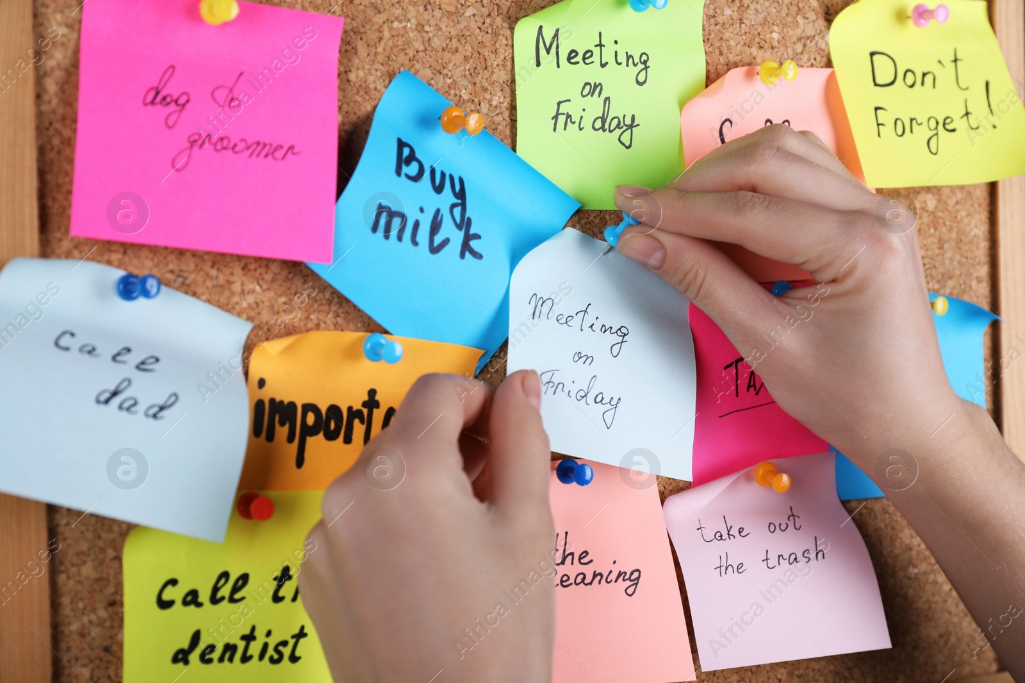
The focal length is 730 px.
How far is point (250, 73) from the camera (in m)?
0.219
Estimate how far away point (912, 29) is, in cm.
29.0
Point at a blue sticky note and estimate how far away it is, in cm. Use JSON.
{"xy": [437, 224], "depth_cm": 23.7}
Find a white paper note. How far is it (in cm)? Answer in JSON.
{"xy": [605, 355], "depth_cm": 24.9}
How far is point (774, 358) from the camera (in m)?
0.242
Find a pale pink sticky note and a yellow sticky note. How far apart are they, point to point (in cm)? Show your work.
Pale pink sticky note: pixel (775, 570), depth ≈ 27.0 cm
Yellow sticky note: pixel (328, 404), depth ≈ 22.9 cm
Gap in the image plane ≈ 16.8 cm
Depth gap = 27.0 - 22.9 = 4.1 cm
Distance = √(gap in the image plane² + depth gap²) = √(16.8² + 4.1²) = 17.3 cm
